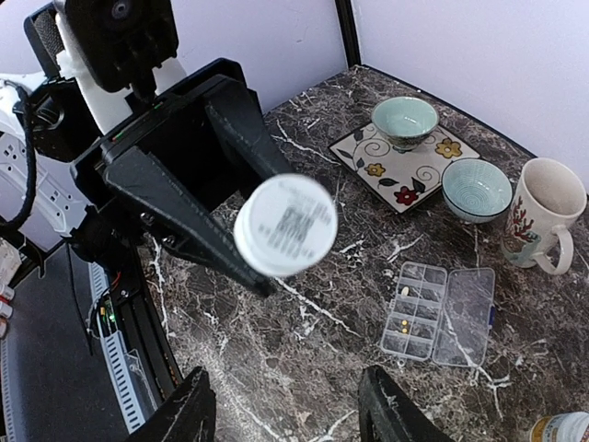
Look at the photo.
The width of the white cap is 1.2 inches.
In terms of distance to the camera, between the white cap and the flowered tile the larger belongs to the flowered tile.
